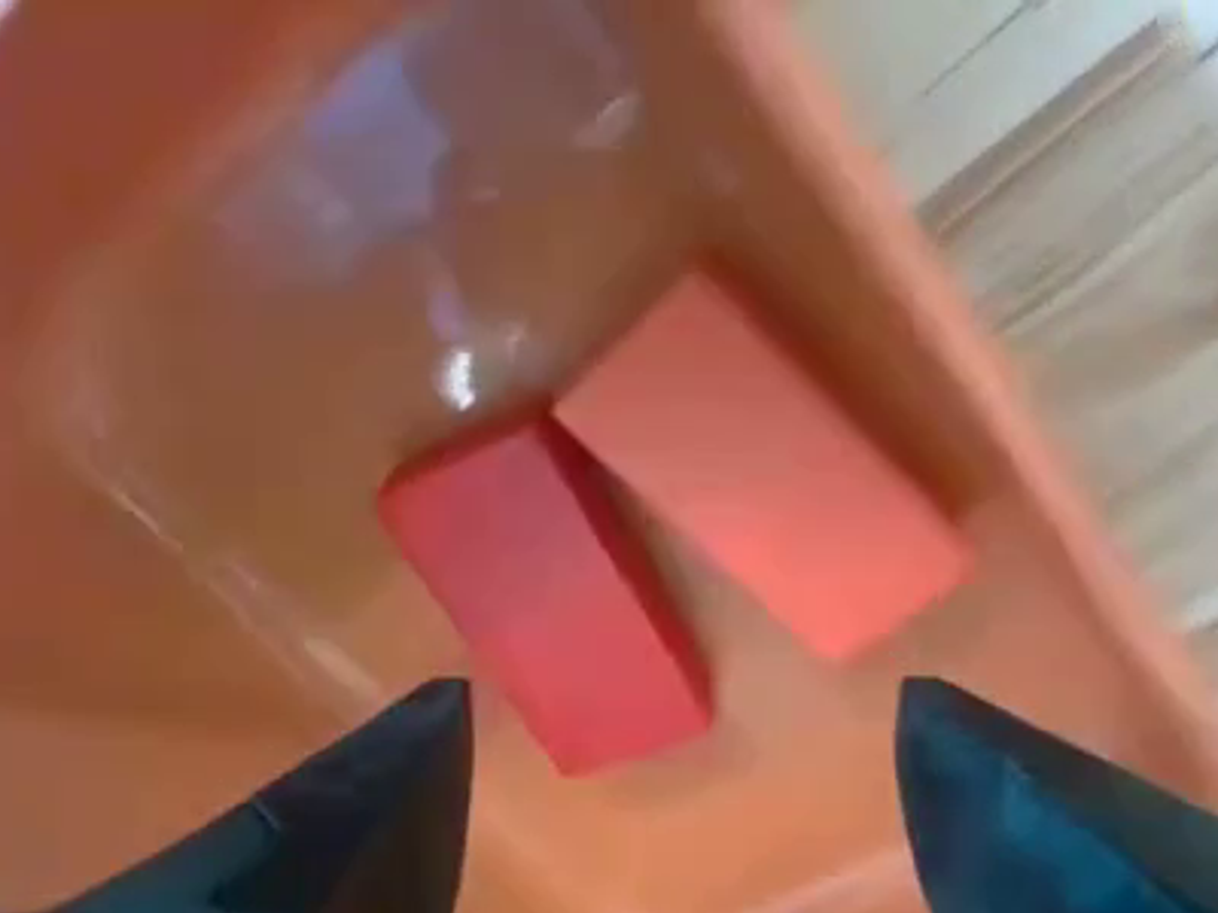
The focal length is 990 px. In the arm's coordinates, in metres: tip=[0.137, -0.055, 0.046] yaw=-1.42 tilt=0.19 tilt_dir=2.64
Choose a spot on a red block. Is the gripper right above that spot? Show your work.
Red block: pixel (546, 598)
Going straight down, the gripper lands at: (705, 549)
Gap right in the image ≈ -0.025 m
Gap up in the image ≈ -0.012 m
Image right, in the arm's axes = (cos(yaw), sin(yaw)) = (cos(-1.42), sin(-1.42)) = (0.150, -0.989)
Image up, in the arm's axes = (-sin(yaw), cos(yaw)) = (0.989, 0.150)
Move = gap right * image right + gap up * image up = -0.025 * (0.150, -0.989) + (-0.012) * (0.989, 0.150) = (-0.016, 0.023) m
Target = tip + move = (0.137, -0.055) + (-0.016, 0.023) = (0.121, -0.032) m
Length of the move = sqrt((-0.016)^2 + 0.023^2) = 0.028 m
Lined up (within 0.02 m)? 0.028 >= 0.02, so no
